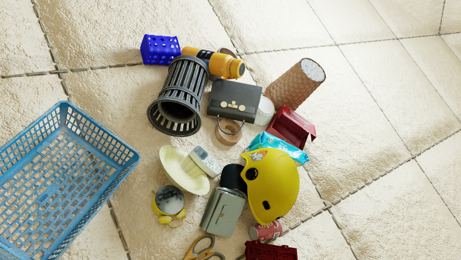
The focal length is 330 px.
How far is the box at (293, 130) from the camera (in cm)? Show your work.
Opposite edges: (273, 116), (313, 140)
Real size parallel to the image plane ≈ 17.9 cm
Size in the image = √((313 − 273)² + (140 − 116)²) = 47 px
Depth = focal length × real size ÷ size in the image = 330 × 17.9 ÷ 47 = 125.7 cm
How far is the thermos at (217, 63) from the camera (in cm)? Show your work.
Opposite edges: (181, 49), (243, 73)
Real size parallel to the image plane ≈ 23.0 cm
Size in the image = √((243 − 181)² + (73 − 49)²) = 66 px
Depth = focal length × real size ÷ size in the image = 330 × 23.0 ÷ 66 = 115.0 cm
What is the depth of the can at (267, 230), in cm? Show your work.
Opposite edges: (249, 234), (282, 228)
Real size parallel to the image plane ≈ 10.3 cm
Size in the image = √((282 − 249)² + (234 − 228)²) = 34 px
Depth = focal length × real size ÷ size in the image = 330 × 10.3 ÷ 34 = 100.0 cm
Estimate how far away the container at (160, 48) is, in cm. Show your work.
Opposite edges: (140, 49), (180, 49)
Real size parallel to the image plane ≈ 14.1 cm
Size in the image = 180 − 140 = 40 px
Depth = focal length × real size ÷ size in the image = 330 × 14.1 ÷ 40 = 116.3 cm
